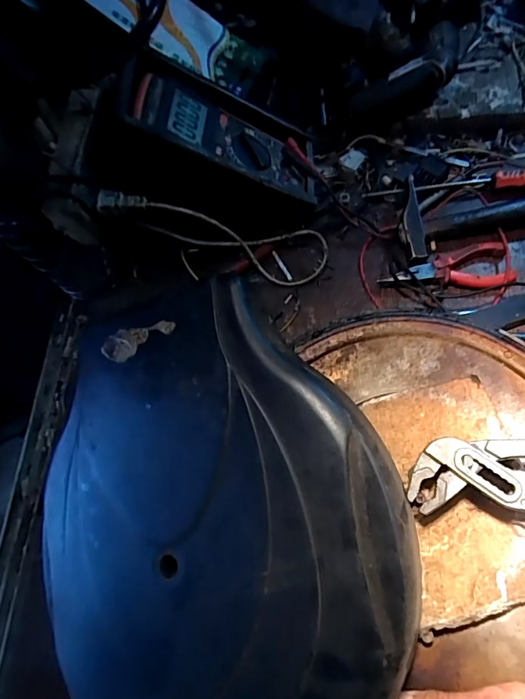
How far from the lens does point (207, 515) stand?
0.280 meters

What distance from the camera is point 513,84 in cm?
52.6

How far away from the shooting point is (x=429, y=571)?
11.00 inches

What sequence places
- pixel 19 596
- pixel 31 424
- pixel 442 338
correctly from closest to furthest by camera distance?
pixel 442 338, pixel 19 596, pixel 31 424

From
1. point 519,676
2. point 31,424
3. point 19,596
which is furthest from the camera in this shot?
point 31,424

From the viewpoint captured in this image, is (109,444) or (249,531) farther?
(109,444)

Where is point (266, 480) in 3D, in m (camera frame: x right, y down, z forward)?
(0.004, 0.083, 0.263)

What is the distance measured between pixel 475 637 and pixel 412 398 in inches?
6.65

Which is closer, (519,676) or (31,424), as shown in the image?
(519,676)

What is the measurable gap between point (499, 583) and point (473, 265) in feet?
1.084

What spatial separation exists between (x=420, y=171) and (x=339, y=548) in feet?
1.437

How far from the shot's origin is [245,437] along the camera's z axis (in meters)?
0.274

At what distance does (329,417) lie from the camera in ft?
0.841

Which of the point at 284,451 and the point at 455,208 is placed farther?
the point at 455,208

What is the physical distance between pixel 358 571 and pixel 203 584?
0.104m

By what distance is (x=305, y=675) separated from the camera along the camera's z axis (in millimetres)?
231

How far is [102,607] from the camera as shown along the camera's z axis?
1.008 ft

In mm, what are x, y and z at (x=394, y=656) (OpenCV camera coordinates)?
(74, 171, 220)

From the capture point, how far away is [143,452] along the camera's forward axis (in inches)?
12.16

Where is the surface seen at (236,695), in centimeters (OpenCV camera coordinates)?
(-1.5, 21.1, 24.7)

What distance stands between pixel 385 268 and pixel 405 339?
15.0cm

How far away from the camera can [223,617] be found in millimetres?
259

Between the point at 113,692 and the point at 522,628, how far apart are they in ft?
0.935
